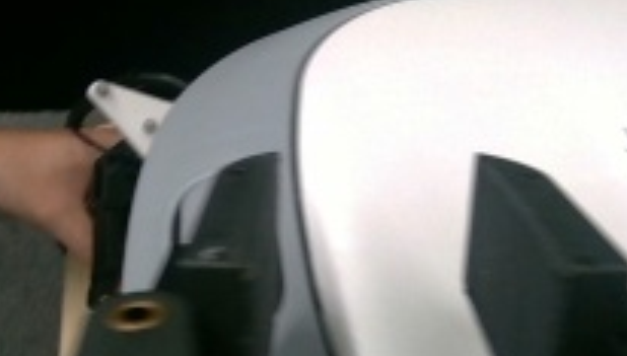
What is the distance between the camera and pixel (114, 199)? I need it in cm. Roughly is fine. About 36 centimeters.
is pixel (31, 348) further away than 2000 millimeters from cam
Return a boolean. false
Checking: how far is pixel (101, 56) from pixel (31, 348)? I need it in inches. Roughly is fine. Approximately 21 inches.
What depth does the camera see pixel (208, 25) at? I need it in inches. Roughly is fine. I'd estimate 46 inches.
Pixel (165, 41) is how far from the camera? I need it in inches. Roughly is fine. It's about 47 inches away.
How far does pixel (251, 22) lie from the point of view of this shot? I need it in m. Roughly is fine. About 1.16 meters.
